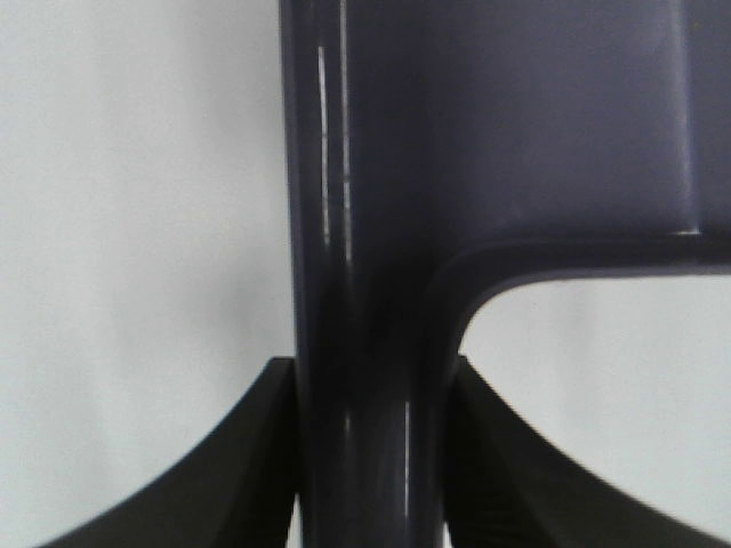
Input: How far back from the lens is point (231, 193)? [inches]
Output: Approximately 7.9 inches.
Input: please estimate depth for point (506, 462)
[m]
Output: 0.078 metres or so.
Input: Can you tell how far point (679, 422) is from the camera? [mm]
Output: About 239 millimetres.
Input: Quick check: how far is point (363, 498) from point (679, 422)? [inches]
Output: My estimate is 6.8 inches.
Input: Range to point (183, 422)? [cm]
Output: Point (183, 422) sits about 21.1 centimetres away.
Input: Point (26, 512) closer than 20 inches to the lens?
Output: Yes
